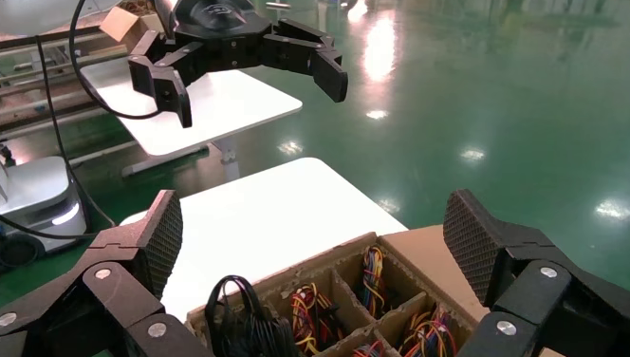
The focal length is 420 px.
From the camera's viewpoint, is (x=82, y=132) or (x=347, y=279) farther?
(x=82, y=132)

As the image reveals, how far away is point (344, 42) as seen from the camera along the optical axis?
13.243ft

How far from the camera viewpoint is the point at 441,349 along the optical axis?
1.298 feet

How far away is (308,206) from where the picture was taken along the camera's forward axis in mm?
993

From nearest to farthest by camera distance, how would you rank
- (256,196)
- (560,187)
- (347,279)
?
(347,279)
(256,196)
(560,187)

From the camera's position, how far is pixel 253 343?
40.5 centimetres

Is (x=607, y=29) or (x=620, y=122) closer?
(x=620, y=122)

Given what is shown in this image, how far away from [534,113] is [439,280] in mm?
2621

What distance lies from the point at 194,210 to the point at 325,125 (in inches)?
66.84

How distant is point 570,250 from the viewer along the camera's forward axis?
1.69 m

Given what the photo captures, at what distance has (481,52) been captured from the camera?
3.70 m

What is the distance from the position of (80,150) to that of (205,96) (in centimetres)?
137.9

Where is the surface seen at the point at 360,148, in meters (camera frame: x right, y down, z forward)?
(0.248, -0.168, 2.354)

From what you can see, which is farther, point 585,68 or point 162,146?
point 585,68

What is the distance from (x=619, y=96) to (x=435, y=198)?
6.134 ft

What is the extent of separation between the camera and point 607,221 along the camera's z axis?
6.023 ft

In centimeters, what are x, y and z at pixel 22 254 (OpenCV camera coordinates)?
(-118.1, 30.8, 157.2)

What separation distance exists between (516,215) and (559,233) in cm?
17.2

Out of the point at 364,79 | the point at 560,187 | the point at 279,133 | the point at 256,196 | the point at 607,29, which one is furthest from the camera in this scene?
the point at 607,29

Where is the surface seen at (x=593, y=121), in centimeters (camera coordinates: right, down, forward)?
(167.1, -34.6, 260.1)

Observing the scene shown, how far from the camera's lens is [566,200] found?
6.404 feet

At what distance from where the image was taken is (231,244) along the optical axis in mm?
884

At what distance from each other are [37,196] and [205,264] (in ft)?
3.88
